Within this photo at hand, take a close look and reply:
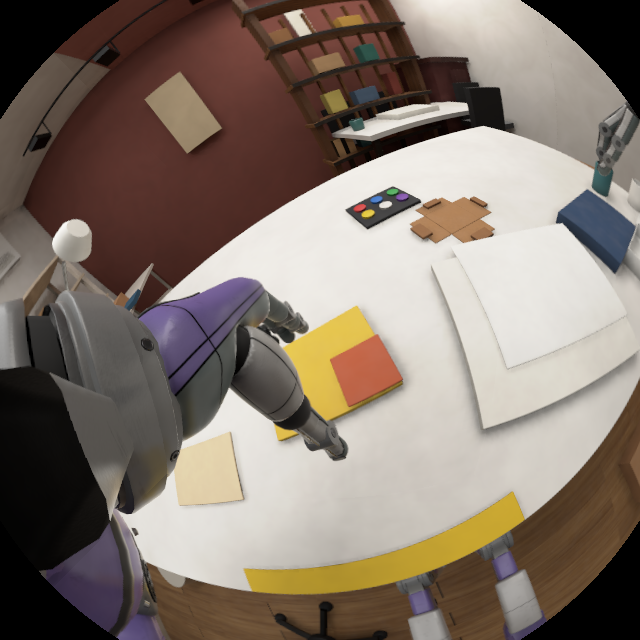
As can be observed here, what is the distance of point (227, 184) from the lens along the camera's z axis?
215.4cm

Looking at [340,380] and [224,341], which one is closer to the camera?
[224,341]

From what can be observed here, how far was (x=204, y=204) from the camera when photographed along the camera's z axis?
7.277 feet

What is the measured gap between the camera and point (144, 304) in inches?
109.85

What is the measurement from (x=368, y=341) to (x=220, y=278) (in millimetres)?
603

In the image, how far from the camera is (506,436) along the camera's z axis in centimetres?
20.4

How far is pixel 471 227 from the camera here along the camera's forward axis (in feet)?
1.32

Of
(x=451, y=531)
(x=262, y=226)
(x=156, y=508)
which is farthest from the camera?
(x=262, y=226)

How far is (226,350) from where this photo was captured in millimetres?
71

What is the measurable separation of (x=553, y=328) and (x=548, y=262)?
0.15m

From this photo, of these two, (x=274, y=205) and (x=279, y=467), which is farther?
(x=274, y=205)

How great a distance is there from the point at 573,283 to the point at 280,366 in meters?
0.49

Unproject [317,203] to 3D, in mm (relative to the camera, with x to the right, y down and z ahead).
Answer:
(-9, -418, 744)

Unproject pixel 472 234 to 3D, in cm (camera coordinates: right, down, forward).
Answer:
(32.3, -18.1, 38.3)

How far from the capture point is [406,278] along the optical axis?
41.3cm

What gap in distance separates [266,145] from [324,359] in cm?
263.2

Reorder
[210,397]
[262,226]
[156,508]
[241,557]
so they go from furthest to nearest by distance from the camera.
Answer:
[262,226] > [156,508] > [241,557] > [210,397]

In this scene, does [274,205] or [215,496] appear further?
[274,205]

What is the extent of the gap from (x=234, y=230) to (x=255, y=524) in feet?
9.63

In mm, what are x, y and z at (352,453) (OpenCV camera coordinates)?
(47, 193, 289)

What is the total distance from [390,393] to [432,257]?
0.931 feet

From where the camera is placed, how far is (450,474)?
0.21 meters

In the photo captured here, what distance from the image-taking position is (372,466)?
0.27 metres
